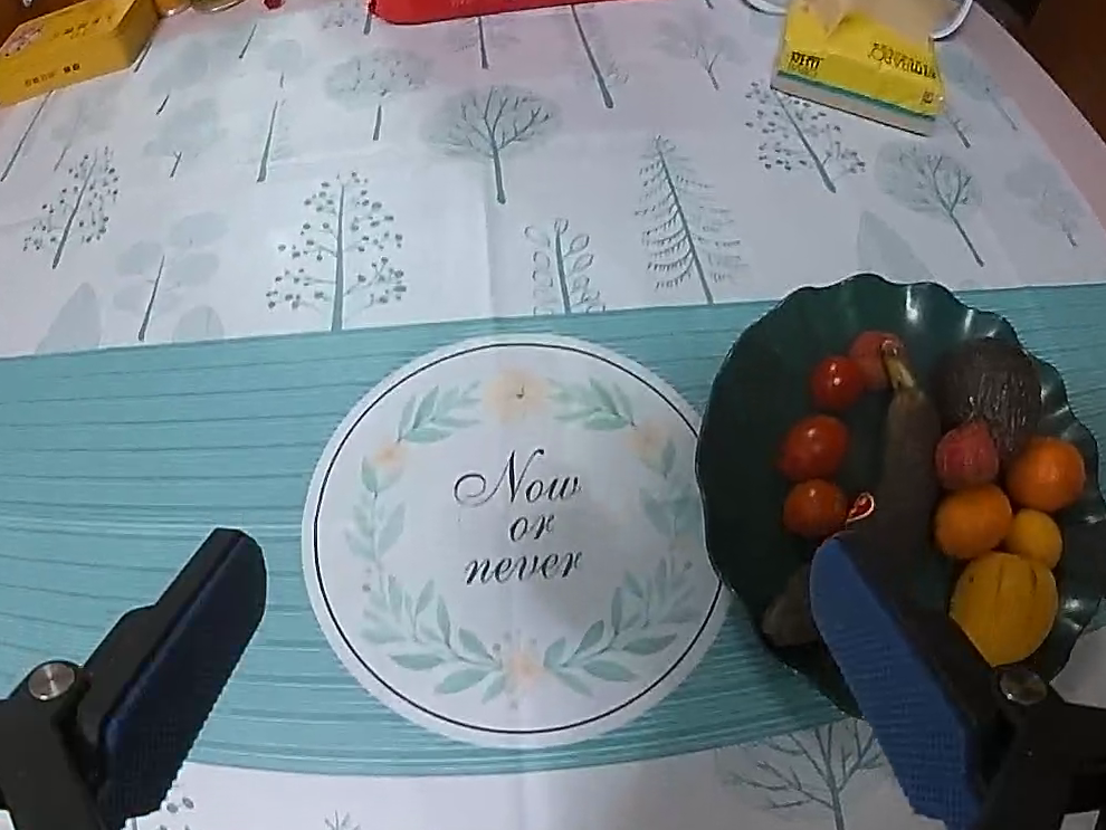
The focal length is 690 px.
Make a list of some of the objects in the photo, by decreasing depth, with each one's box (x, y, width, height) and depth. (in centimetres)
- red tomato: [849, 330, 50, 61]; 32.0 cm
- red tomato: [810, 355, 58, 57]; 31.3 cm
- red tomato: [776, 414, 73, 69]; 28.9 cm
- red tomato: [783, 479, 65, 61]; 27.6 cm
- dark avocado: [932, 337, 110, 129]; 27.5 cm
- orange citrus fruit: [1004, 437, 82, 76]; 26.2 cm
- yellow fruit: [1000, 508, 62, 61]; 25.7 cm
- yellow fruit: [934, 484, 78, 76]; 25.5 cm
- yellow fruit: [950, 552, 108, 115]; 22.2 cm

